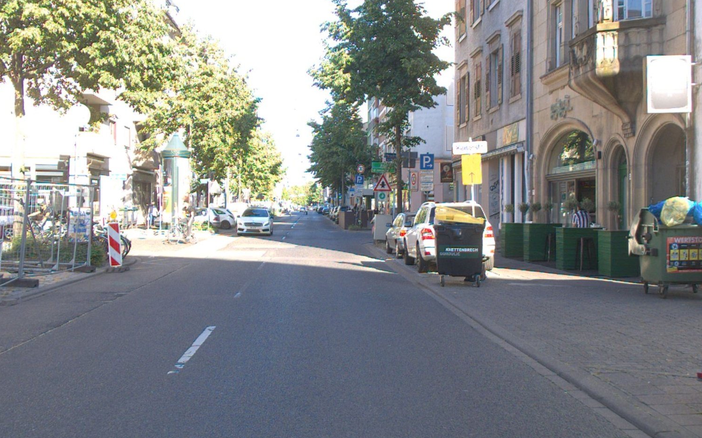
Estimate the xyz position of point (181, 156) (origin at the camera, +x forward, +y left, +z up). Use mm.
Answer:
(41703, 9418, 3318)

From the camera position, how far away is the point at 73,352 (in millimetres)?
8183

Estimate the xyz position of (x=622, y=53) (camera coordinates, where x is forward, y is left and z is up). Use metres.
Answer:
(15.66, -5.56, 3.26)

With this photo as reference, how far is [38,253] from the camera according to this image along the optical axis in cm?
1928

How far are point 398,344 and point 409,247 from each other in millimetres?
12411

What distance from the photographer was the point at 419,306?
40.6ft

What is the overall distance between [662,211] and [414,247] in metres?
7.87

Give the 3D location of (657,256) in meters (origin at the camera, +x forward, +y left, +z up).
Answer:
(13.17, -5.25, -0.62)

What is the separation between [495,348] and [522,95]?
17890 mm

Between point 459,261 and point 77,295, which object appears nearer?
point 77,295

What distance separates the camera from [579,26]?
17.6 metres

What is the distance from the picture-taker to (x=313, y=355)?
799 centimetres

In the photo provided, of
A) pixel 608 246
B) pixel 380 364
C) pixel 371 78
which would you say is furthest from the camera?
pixel 371 78

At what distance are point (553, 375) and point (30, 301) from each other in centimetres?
918

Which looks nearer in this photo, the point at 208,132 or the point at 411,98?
the point at 411,98

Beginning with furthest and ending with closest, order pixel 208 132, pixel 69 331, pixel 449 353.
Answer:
pixel 208 132 > pixel 69 331 > pixel 449 353

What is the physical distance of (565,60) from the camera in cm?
2129

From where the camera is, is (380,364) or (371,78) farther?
(371,78)

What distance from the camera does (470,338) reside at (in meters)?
9.49

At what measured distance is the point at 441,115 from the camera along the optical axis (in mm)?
49945

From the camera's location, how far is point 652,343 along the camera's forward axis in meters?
8.91

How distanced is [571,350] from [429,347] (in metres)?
1.54

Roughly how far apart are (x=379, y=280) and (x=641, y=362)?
955cm
